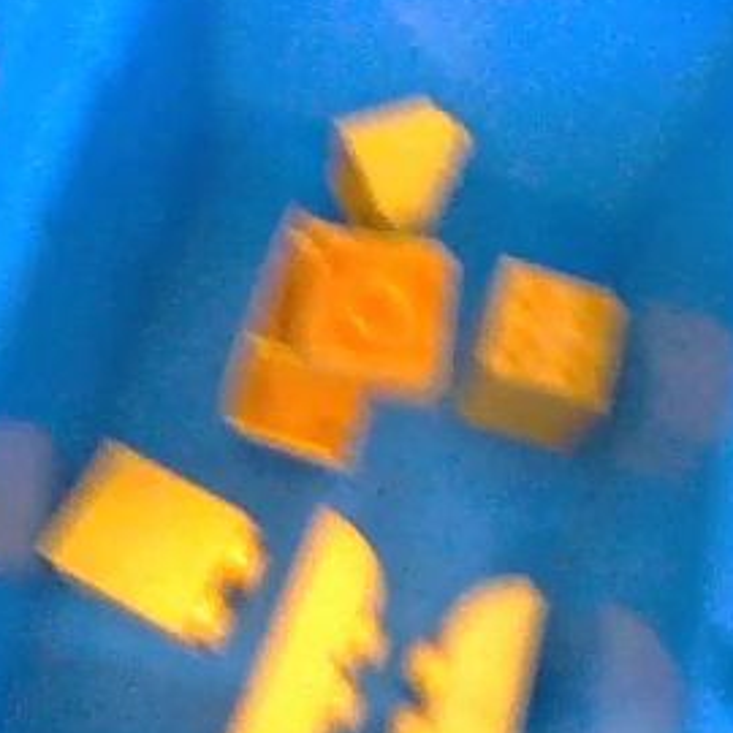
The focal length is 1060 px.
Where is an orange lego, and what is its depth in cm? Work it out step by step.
Pixel: (547, 359)
Opposite edges: (526, 438), (569, 275)
Size in pixels = sqrt((569 - 526)^2 + (438 - 275)^2) = 169 px
Actual size: about 4.7 cm
Depth = focal length * actual size / size in pixels = 1060 * 4.7 / 169 = 29.5 cm
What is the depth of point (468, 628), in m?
0.258
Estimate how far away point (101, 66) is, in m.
0.202
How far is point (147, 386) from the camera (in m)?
0.292
